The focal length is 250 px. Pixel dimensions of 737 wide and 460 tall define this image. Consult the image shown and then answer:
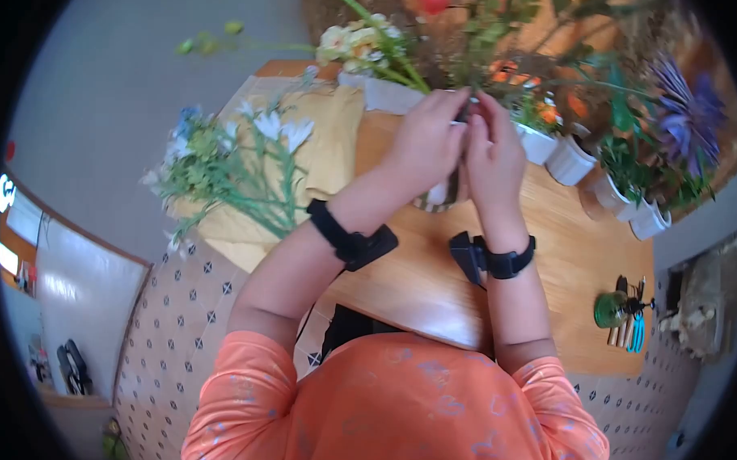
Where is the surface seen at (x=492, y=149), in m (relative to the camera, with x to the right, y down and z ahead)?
(0.117, -0.076, 0.205)

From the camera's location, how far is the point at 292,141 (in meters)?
0.456

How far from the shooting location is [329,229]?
240 millimetres

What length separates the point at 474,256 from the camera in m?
0.272

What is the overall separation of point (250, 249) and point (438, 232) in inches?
13.31

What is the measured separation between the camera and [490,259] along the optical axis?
0.851ft

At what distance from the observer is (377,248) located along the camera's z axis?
293 mm

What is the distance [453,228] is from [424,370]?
0.273 metres

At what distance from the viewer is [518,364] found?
0.236m

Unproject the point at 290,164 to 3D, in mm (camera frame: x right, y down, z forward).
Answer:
(-153, -128, 460)

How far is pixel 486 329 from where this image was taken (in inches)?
14.31

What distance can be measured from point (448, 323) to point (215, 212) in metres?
0.488

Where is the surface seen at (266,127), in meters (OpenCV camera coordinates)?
(-0.222, -0.218, 0.474)

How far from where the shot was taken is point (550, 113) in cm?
36.3

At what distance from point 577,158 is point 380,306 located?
1.591 ft

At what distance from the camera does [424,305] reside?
386mm
